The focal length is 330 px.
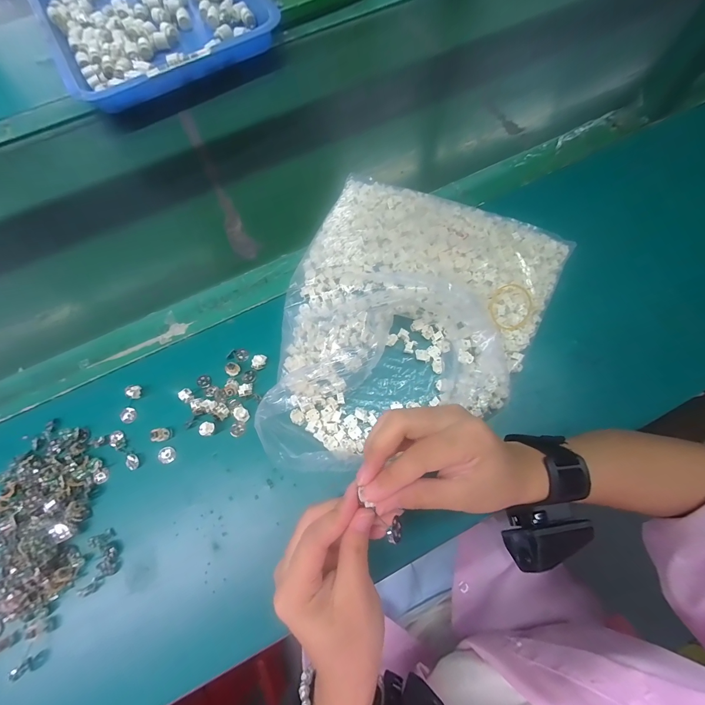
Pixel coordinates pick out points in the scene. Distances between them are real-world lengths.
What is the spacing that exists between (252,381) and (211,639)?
22.4cm

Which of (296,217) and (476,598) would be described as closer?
(476,598)

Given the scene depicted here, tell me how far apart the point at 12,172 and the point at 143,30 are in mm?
311

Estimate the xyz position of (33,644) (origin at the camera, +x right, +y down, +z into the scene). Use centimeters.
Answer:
(-27.3, 25.0, 28.0)

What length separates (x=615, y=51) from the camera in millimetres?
481

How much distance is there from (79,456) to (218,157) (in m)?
0.48

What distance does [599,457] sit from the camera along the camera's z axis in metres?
0.28

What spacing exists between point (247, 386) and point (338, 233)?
8.03 inches

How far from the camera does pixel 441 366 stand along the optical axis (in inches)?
13.55

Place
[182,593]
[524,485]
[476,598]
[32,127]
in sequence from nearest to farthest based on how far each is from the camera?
[524,485] → [182,593] → [476,598] → [32,127]

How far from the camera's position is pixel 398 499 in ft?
0.66

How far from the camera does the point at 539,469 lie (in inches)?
9.41

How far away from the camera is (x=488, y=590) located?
0.37 m

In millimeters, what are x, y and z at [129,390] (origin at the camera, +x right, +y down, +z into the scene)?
(-235, 40, 346)

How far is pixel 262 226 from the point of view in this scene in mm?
618

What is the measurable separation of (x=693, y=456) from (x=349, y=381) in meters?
0.30

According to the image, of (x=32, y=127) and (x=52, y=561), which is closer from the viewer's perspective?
(x=52, y=561)

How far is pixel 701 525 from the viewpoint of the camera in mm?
242

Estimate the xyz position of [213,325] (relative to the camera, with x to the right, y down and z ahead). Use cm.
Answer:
(-16.2, -3.2, 38.2)

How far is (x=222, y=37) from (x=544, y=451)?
0.74 metres

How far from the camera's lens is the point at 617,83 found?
0.47 meters

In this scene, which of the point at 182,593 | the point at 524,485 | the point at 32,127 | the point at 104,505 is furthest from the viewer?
the point at 32,127
